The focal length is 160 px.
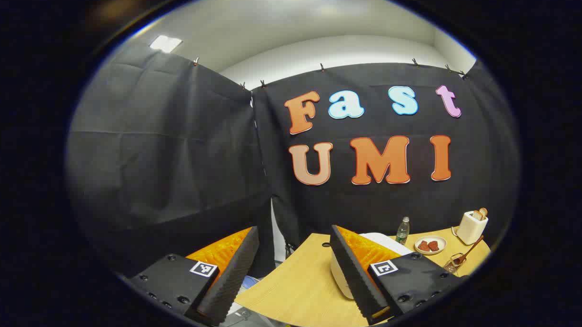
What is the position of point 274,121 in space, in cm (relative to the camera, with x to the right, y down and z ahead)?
(-13.7, -40.4, 122.7)

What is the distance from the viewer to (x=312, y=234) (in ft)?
3.062

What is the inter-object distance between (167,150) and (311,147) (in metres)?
0.881

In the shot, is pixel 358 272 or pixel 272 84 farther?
pixel 272 84

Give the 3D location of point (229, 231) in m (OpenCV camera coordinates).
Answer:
(-0.361, 0.447, 0.756)

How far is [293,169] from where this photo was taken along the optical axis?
113.9 cm

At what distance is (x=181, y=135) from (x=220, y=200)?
460mm

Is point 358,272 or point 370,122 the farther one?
point 370,122

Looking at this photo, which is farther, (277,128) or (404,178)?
(277,128)

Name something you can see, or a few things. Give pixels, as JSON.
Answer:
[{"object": "toaster", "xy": [472, 227]}, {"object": "white rice cooker", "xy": [341, 274]}, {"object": "wooden spoon", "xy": [464, 256]}, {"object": "plate", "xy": [430, 245]}, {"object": "bench", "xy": [301, 288]}, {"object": "water bottle", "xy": [403, 230]}]

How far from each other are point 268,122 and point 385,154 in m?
0.924

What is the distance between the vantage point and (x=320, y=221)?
1023mm

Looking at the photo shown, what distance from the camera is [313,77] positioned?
0.992m

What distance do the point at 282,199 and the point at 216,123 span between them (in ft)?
2.683

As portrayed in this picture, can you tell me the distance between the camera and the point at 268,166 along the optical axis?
1.204 m

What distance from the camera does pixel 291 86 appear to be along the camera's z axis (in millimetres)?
1095

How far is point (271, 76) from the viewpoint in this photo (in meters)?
1.220

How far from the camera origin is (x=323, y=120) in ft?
3.166
